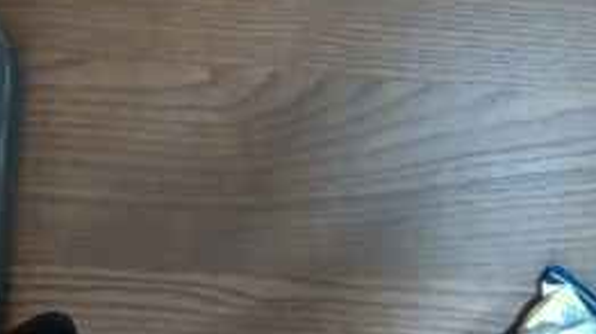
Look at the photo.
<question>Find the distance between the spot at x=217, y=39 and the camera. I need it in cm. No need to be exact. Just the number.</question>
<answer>47</answer>
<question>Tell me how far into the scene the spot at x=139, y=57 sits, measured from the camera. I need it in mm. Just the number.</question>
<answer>470</answer>
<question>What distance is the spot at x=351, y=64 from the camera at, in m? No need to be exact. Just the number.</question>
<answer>0.46</answer>
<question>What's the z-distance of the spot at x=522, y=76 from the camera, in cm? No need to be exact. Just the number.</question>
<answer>44</answer>
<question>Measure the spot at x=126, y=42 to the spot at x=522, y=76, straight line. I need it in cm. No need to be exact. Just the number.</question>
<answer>24</answer>
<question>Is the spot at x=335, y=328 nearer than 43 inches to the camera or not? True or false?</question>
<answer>true</answer>
